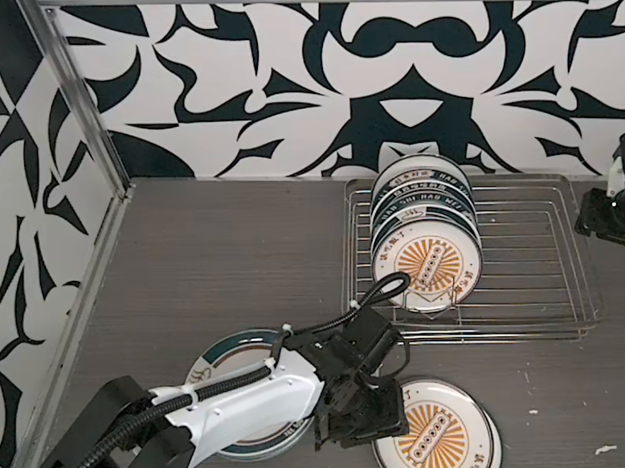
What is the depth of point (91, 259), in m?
1.178
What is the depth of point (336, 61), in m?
1.067
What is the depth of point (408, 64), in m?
1.070
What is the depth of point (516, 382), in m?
0.961
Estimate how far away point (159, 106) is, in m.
1.133
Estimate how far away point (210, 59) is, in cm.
105.6
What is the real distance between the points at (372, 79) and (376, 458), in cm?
64.6
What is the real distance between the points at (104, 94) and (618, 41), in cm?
91.4
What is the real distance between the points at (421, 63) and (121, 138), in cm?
59.2
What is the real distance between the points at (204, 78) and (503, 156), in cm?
59.3
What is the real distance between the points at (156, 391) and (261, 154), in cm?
78.8
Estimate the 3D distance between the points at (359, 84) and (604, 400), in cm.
67.6
